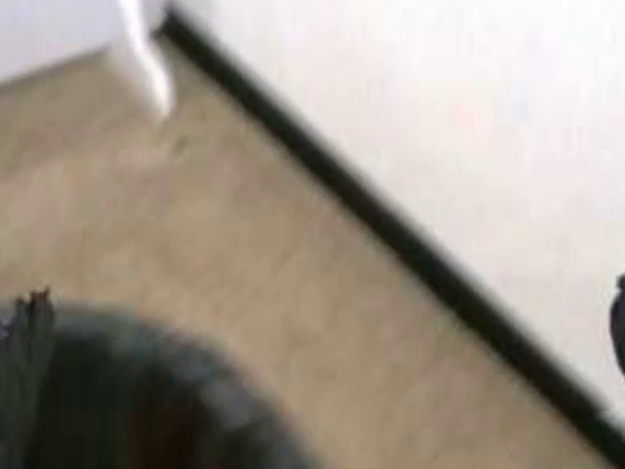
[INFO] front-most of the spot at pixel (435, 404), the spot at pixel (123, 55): The spot at pixel (435, 404).
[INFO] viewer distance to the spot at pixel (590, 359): 873 mm.
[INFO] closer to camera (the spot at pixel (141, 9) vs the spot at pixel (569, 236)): The spot at pixel (569, 236).
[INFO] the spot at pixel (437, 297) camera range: 1006 mm.
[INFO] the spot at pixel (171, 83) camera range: 1151 mm.
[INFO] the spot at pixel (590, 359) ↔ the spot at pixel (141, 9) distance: 756 mm.
